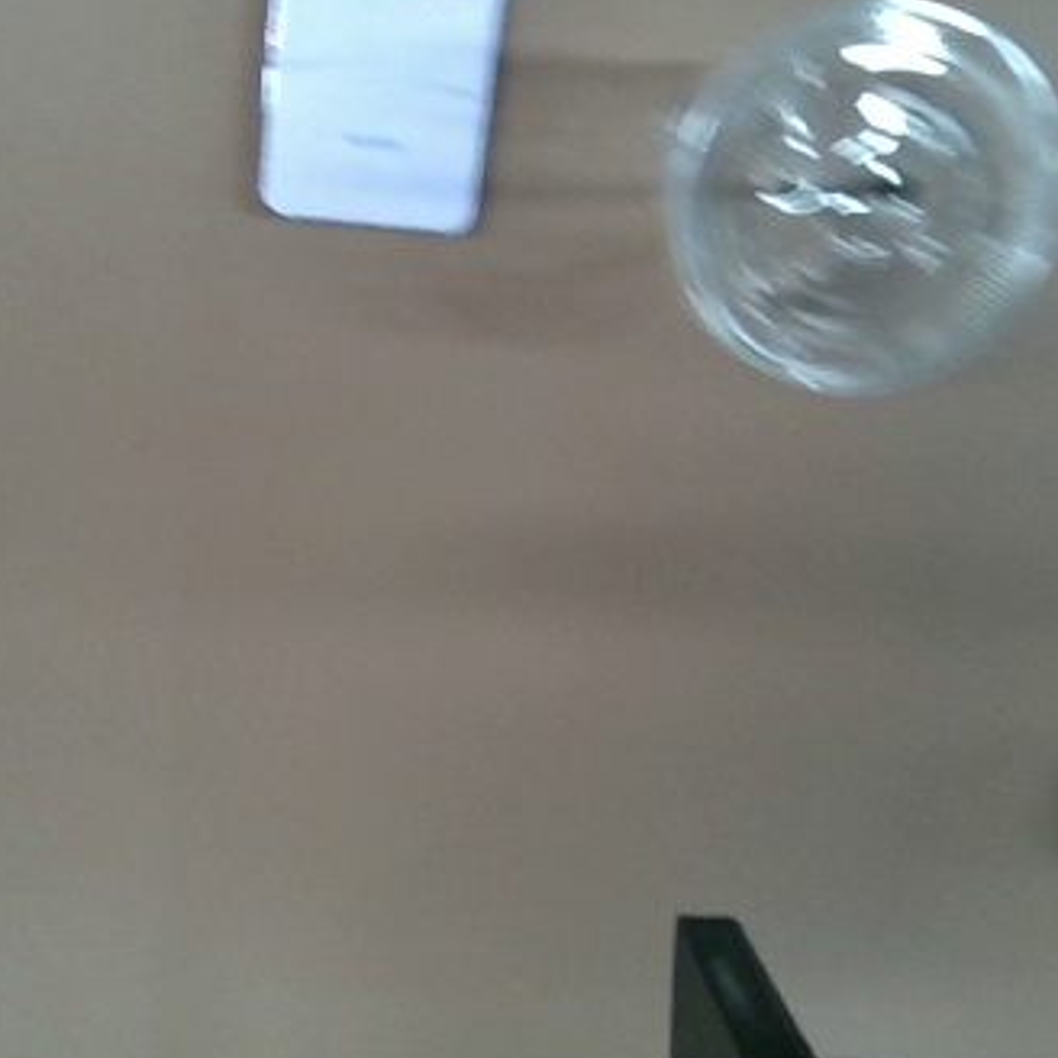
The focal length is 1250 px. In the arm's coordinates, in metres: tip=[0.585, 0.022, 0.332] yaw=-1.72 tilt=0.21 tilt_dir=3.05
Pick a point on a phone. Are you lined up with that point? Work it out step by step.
Phone: pixel (382, 53)
Spot straight below the gripper: (353, 376)
Offset right in the picture ≈ 0.012 m
Offset up in the picture ≈ 0.116 m
Picture right, in the arm's axes = (cos(yaw), sin(yaw)) = (cos(-1.72), sin(-1.72)) = (-0.149, -0.989)
Picture up, in the arm's axes = (-sin(yaw), cos(yaw)) = (0.989, -0.149)
Move = offset right * picture right + offset up * picture up = 0.012 * (-0.149, -0.989) + 0.116 * (0.989, -0.149) = (0.113, -0.029) m
Goal = tip + move = (0.585, 0.022) + (0.113, -0.029) = (0.698, -0.007) m
Length of the move = sqrt(0.113^2 + (-0.029)^2) = 0.117 m
Lined up (within 0.02 m)? 0.117 >= 0.02, so no
